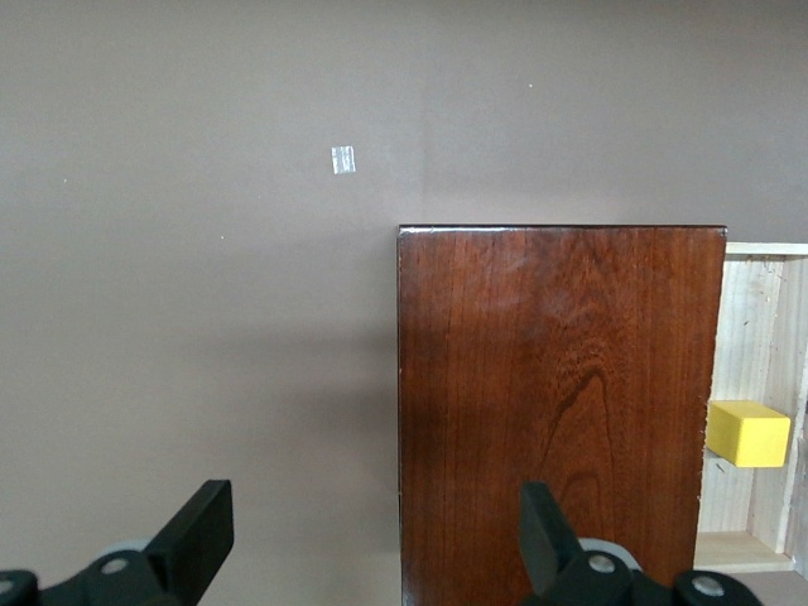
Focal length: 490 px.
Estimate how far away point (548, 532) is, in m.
0.117
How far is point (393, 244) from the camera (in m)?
0.577
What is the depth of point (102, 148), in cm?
54.7
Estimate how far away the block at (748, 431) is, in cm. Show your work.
Real span ≈ 6.8 cm
Edges: (748, 400), (748, 467)
Apparent span = 467 - 400 = 67 px
Depth = focal length * real span / apparent span = 490 * 6.8 / 67 = 49.7 cm
